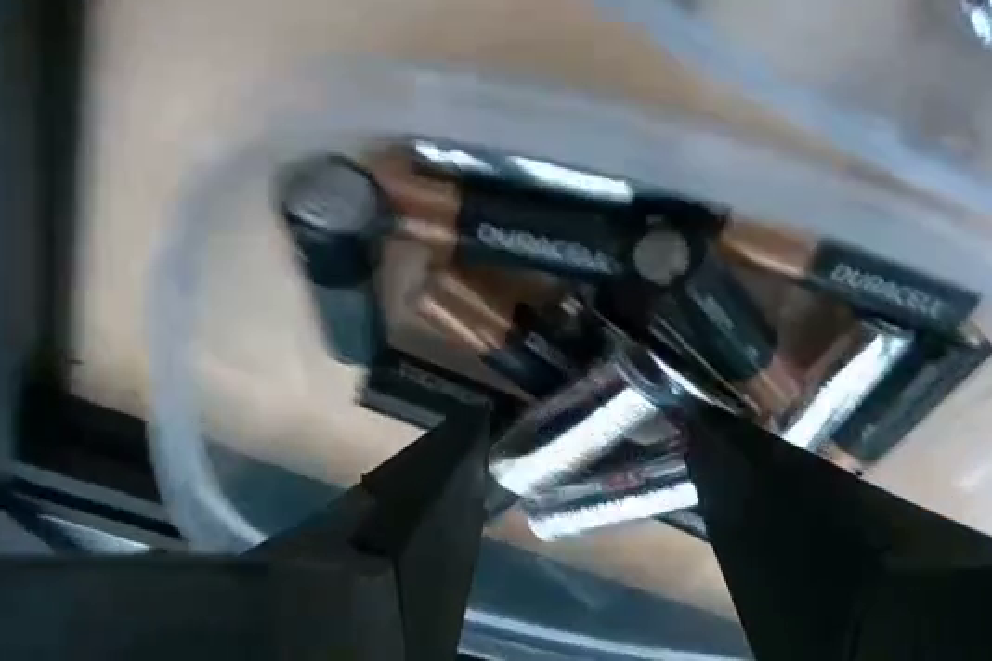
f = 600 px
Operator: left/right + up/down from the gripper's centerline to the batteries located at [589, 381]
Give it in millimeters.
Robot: left 1 mm; up 8 mm
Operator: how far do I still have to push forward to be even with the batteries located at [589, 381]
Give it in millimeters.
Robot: 5 mm
